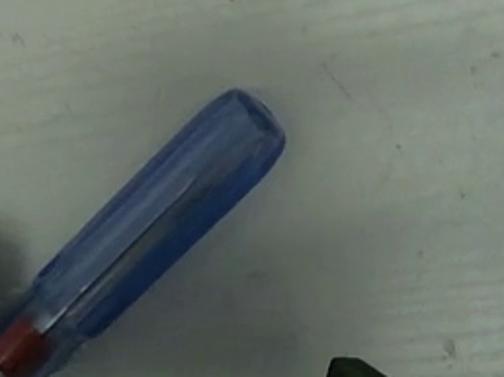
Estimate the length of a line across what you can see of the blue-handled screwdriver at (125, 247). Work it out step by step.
True size ≈ 1.9 cm
Edge pixels: (93, 215), (157, 279)
Size in pixels = sqrt((157 - 93)^2 + (279 - 215)^2) = 91 px
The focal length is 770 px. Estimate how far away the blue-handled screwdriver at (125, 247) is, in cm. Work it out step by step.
Depth = focal length * true size / size in pixels = 770 * 1.9 / 91 = 16.1 cm
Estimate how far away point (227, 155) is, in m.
0.151
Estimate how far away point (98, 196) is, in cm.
16.8
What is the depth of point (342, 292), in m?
0.168
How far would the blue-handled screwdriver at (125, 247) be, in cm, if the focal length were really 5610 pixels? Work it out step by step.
Depth = focal length * true size / size in pixels = 5610 * 1.9 / 91 = 117.1 cm
